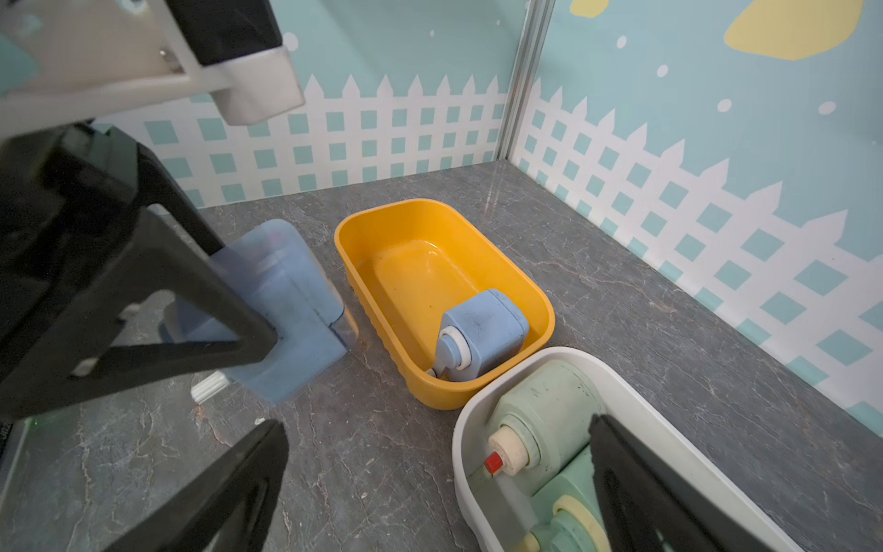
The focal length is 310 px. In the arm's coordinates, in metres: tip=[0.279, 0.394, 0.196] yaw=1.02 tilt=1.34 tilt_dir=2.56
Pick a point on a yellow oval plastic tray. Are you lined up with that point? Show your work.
Yellow oval plastic tray: at (421, 259)
Going straight down, the gripper lands: below the picture
Gap right in the picture ≈ -0.002 m
Gap up in the picture ≈ 0.293 m
Picture right, in the arm's axes = (cos(yaw), sin(yaw)) = (cos(1.02), sin(1.02)) = (0.523, 0.852)
Picture up, in the arm's axes = (-sin(yaw), cos(yaw)) = (-0.852, 0.523)
Move = gap right × picture right + gap up × picture up = -0.002 × (0.523, 0.852) + 0.293 × (-0.852, 0.523) = (-0.251, 0.152) m
Goal = tip + move = (0.279, 0.394) + (-0.251, 0.152) = (0.028, 0.546) m
Distance to move = √((-0.251)² + 0.152²) = 0.293 m
Lined up (within 0.02 m)? 0.293 ≥ 0.02, so no
